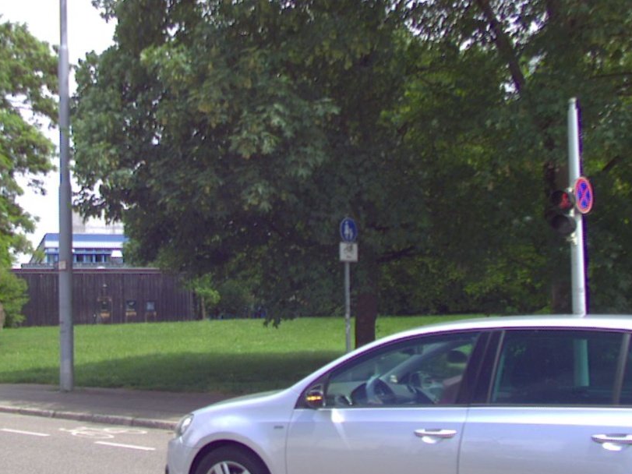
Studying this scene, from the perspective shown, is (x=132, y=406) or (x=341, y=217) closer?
(x=132, y=406)

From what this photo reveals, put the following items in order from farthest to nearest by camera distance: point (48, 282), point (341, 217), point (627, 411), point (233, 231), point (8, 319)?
point (48, 282)
point (8, 319)
point (233, 231)
point (341, 217)
point (627, 411)

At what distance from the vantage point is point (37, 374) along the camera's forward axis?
1804 centimetres

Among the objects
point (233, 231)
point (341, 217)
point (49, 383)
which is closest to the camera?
point (341, 217)

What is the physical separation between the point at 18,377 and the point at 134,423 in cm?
827

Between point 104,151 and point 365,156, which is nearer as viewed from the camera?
point 104,151

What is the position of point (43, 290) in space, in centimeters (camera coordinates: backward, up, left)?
(-5332, -359, 1945)

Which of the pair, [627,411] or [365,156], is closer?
[627,411]

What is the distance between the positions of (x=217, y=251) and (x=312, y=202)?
302 cm

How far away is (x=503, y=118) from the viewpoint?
11646 millimetres

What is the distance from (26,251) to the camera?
1299 inches

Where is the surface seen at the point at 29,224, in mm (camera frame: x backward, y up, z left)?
(-31233, 595, 11952)

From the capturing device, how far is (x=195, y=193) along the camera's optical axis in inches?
545

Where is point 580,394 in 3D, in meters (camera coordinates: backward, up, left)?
(-4.29, -0.79, -1.33)

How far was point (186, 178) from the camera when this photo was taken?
475 inches

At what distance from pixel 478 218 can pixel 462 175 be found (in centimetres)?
102

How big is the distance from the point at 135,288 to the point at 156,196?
4432cm

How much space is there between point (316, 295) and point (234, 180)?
2.79 m

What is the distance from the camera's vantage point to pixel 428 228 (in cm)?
1470

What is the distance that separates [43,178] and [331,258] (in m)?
20.2

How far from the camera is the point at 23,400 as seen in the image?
13.5 m

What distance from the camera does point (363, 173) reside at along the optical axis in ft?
46.2

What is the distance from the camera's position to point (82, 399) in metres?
13.7
